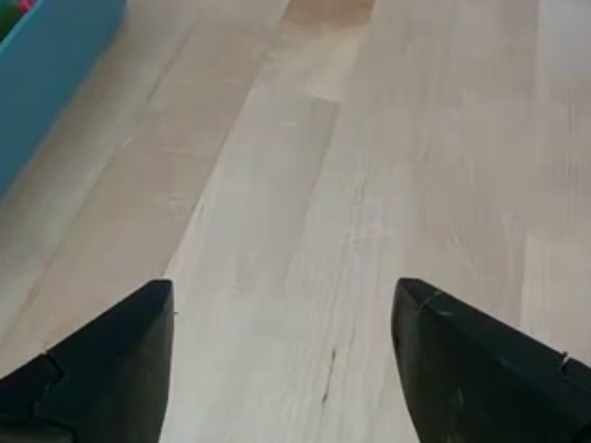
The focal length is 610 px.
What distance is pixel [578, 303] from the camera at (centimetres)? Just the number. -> 25.8
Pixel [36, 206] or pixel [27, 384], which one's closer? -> pixel [27, 384]
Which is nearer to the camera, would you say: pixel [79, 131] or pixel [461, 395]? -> pixel [461, 395]
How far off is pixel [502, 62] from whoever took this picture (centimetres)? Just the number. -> 34.1
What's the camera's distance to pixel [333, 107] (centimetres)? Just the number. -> 31.0
